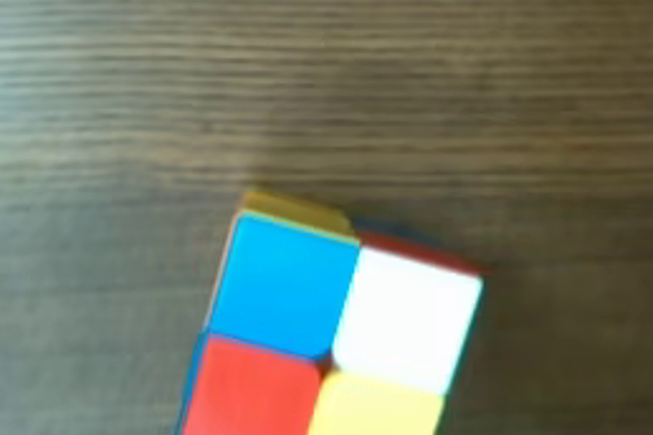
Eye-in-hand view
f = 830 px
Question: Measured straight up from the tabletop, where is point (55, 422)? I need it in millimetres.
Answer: Approx. 0 millimeters.

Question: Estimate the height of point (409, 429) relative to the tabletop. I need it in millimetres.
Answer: Approx. 50 millimeters.

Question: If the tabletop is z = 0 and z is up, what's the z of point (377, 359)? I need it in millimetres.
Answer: Approx. 50 millimeters.

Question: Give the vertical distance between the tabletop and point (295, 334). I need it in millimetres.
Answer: Approx. 50 millimeters.

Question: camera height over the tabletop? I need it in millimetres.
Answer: Approx. 203 millimeters.

